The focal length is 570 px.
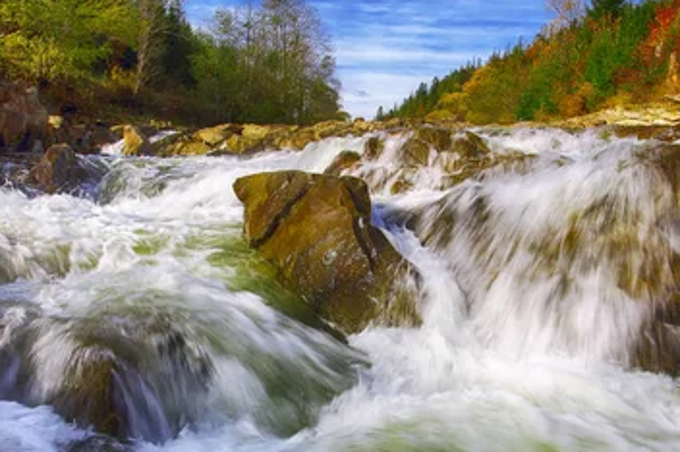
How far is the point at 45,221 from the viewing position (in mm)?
9209

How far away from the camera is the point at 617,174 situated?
6.32 metres

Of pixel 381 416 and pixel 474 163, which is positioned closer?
pixel 381 416

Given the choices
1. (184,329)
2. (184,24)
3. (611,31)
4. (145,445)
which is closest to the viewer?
(145,445)

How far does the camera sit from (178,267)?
23.3ft

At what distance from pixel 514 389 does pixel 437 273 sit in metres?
1.88

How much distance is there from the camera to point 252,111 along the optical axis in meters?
37.6

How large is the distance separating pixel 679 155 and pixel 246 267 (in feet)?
16.7

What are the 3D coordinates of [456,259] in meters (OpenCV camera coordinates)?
(1.41, 0.42, 6.79)

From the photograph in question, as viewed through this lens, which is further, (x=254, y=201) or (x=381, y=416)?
(x=254, y=201)

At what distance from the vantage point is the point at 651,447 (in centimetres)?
399

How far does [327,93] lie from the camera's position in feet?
141

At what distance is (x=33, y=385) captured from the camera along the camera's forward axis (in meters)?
4.36

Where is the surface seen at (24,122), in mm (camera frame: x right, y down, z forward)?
(-7867, -2519, 15205)

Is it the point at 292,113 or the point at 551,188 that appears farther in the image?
the point at 292,113

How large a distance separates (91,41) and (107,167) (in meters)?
17.5

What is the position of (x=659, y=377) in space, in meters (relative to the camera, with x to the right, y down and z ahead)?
(2.89, 1.37, 4.89)

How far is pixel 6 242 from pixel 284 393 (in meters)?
4.84

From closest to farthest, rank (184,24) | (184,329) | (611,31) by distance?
(184,329) < (611,31) < (184,24)

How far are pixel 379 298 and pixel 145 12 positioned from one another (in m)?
31.4

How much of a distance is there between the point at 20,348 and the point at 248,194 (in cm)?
382

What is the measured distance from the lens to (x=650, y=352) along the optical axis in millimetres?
5063

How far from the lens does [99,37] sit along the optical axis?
104ft
